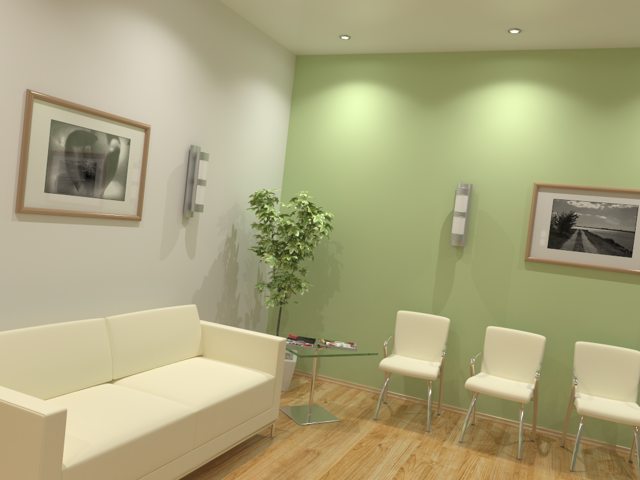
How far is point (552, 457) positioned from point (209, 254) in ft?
10.6

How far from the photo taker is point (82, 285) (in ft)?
11.9

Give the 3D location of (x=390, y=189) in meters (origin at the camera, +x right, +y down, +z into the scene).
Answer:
(0.69, -0.49, 5.45)

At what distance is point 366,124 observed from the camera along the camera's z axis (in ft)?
18.2

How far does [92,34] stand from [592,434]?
490cm

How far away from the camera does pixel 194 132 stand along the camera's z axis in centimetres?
449

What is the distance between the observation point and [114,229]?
383cm

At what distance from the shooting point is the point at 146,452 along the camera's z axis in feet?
9.11

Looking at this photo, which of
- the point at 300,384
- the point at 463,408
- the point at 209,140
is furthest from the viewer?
the point at 300,384

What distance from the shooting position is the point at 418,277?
5319mm

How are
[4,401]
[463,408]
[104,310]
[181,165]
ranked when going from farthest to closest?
[463,408] > [181,165] > [104,310] > [4,401]

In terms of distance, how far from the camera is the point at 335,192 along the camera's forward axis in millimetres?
5684

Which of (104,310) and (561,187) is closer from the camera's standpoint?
(104,310)

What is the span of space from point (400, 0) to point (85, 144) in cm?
251

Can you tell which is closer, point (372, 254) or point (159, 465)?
point (159, 465)

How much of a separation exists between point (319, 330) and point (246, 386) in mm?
2136

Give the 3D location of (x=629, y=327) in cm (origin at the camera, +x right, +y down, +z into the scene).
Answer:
(256, 72, 459)

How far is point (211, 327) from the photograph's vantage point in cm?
423

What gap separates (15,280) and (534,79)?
4366 mm

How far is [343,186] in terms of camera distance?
18.5 ft

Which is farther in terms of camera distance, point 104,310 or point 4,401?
point 104,310

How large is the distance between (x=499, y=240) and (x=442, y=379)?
1.35 m

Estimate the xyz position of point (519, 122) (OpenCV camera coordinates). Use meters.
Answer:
(1.78, -1.05, 4.97)
